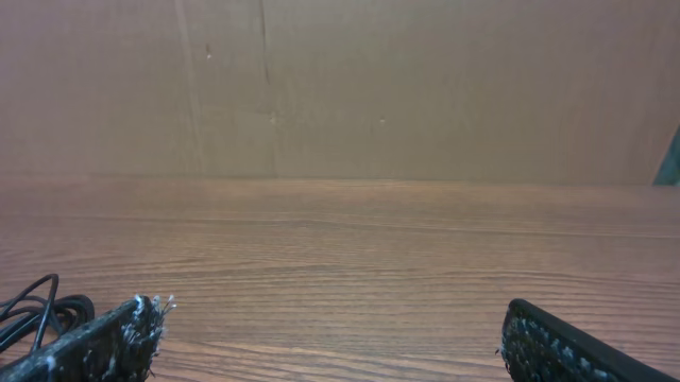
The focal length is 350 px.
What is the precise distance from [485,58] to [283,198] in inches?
15.52

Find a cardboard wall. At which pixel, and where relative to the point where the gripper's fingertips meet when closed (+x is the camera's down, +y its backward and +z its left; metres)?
[425,85], offset (-0.206, -0.471, -0.146)

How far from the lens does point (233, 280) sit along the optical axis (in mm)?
389

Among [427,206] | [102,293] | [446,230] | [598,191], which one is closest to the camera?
[102,293]

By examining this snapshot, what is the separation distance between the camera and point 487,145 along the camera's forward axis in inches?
23.51

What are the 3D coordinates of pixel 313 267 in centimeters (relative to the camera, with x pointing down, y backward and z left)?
(9.3, -40.7, 2.7)

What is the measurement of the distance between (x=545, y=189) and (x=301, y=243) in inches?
16.94

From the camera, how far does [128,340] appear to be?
8.2 centimetres

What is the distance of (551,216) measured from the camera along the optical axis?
0.50 m

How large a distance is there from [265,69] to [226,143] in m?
0.15

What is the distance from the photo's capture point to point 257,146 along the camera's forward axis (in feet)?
2.08

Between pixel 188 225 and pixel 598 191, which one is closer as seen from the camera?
pixel 188 225

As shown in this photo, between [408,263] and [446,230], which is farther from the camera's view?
[446,230]

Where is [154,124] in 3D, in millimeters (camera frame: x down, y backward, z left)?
(-120, -634, 337)

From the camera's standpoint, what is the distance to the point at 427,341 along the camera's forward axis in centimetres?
30.9

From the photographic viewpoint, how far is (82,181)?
0.66 meters

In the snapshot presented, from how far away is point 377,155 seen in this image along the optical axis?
24.46 inches

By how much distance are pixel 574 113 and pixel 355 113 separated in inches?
14.21
